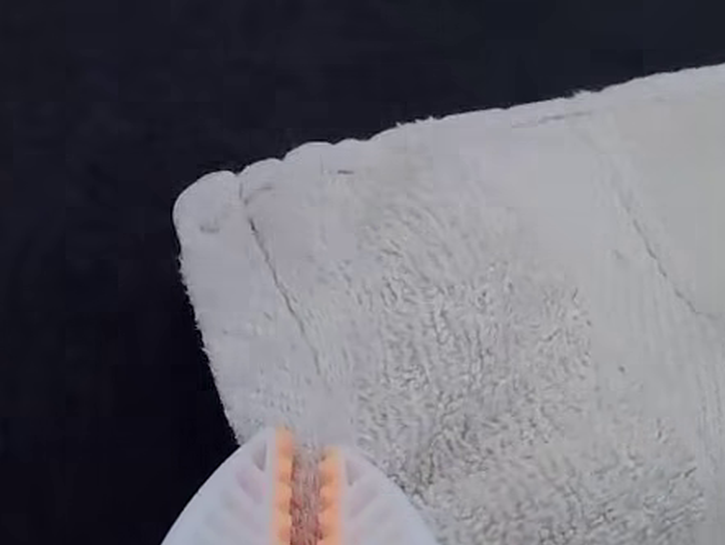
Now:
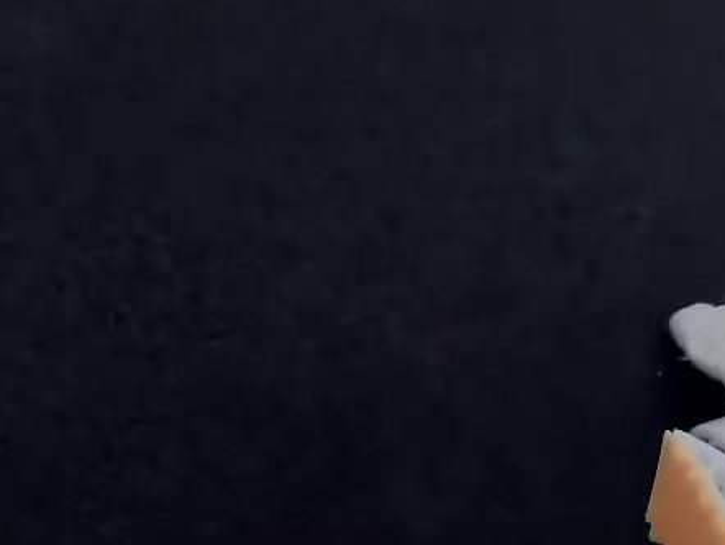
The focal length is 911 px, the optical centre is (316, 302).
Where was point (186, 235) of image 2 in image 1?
out of view
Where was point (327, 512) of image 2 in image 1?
out of view
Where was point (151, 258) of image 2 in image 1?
out of view
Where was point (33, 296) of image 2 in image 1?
out of view
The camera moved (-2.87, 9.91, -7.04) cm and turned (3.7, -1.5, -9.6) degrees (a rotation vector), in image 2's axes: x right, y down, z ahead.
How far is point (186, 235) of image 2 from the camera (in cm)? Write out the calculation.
In image 1: out of view, so can't triangulate
Depth ≈ 20.3 cm
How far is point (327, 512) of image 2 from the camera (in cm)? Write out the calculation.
In image 1: out of view, so can't triangulate
Depth ≈ 18.0 cm
